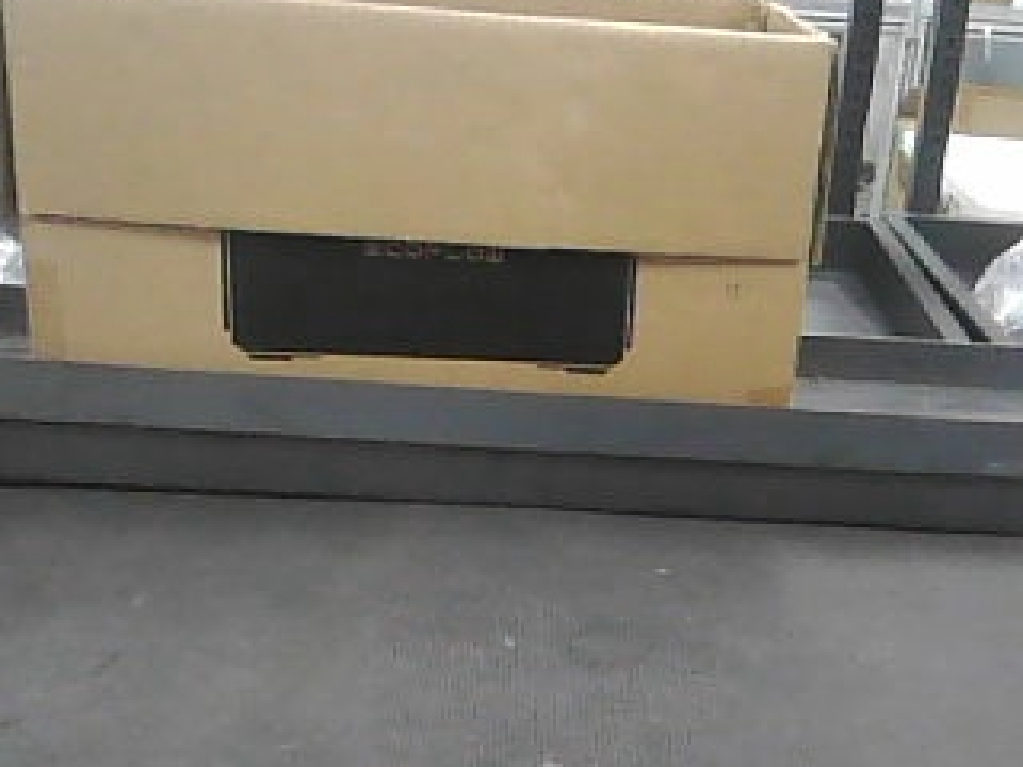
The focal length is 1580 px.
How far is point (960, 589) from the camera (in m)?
0.910
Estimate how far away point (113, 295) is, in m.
0.910
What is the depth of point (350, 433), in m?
0.926
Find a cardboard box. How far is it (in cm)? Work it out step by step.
Pixel: (340, 167)
Edges: (10, 146), (817, 199)
Apparent size = √((817 − 10)² + (199 − 146)²) = 809 px
Actual size ≈ 44.9 cm
Depth = focal length × actual size ÷ apparent size = 1580 × 44.9 ÷ 809 = 87.7 cm
